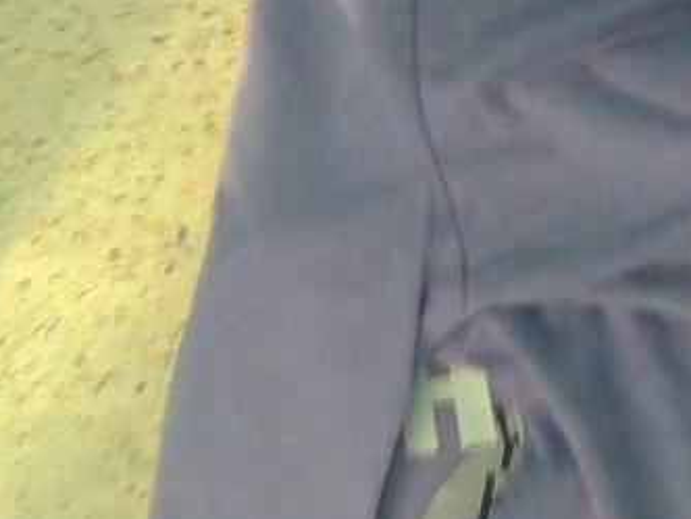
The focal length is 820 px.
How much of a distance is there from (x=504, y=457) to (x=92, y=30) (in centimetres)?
19.9

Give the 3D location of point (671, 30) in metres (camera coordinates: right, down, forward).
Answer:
(0.088, -0.062, 0.215)

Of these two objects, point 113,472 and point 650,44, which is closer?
point 650,44

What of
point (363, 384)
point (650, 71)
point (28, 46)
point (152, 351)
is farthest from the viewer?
point (28, 46)

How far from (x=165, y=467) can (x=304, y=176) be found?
4.09 inches

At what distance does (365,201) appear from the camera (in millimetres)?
246

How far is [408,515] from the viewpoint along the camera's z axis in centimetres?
23.3

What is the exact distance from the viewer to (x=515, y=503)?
22.1 cm

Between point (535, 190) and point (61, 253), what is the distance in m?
0.164

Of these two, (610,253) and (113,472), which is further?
(113,472)

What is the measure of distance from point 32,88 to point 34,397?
0.108 m

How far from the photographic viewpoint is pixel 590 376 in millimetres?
216

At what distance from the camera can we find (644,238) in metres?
0.214

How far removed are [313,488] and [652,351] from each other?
0.108m

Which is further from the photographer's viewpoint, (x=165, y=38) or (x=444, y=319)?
(x=165, y=38)

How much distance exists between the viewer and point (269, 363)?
0.834 ft

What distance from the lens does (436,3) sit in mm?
242

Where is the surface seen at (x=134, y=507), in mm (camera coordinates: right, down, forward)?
(-68, 81, 269)

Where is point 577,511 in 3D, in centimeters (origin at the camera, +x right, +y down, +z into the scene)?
(6.3, 6.9, 21.4)

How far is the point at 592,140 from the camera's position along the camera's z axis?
22.1 cm

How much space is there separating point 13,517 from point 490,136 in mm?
207

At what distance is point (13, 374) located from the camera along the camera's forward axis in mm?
292

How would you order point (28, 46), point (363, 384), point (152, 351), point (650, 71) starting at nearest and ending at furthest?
1. point (650, 71)
2. point (363, 384)
3. point (152, 351)
4. point (28, 46)
